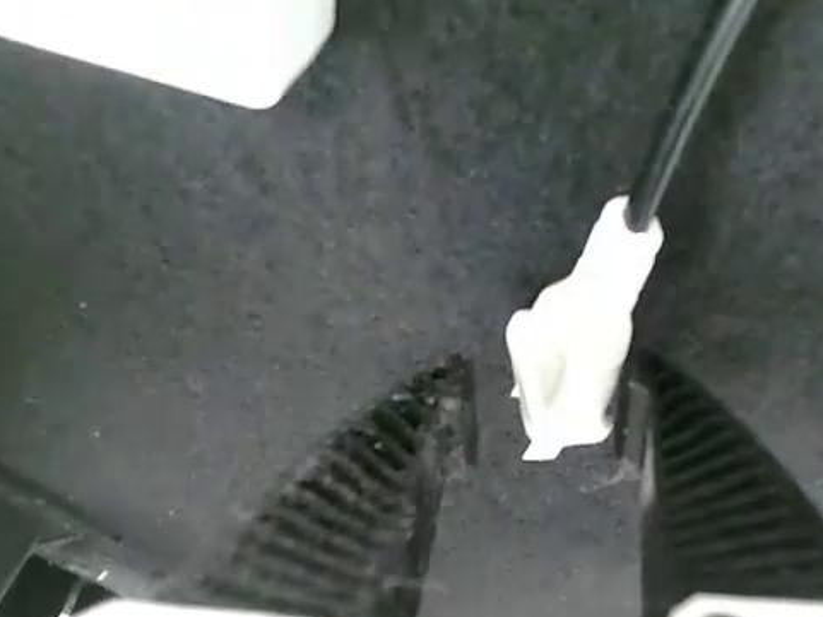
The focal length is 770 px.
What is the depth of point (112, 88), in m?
0.113
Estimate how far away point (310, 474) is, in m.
0.101
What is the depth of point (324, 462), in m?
0.103
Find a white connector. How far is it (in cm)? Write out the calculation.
Location: (567, 342)
Edges: (516, 312), (628, 343)
Apparent size = √((628 − 516)² + (343 − 312)²) = 116 px
Actual size ≈ 1.9 cm
Distance = focal length × actual size ÷ apparent size = 770 × 1.9 ÷ 116 = 12.6 cm
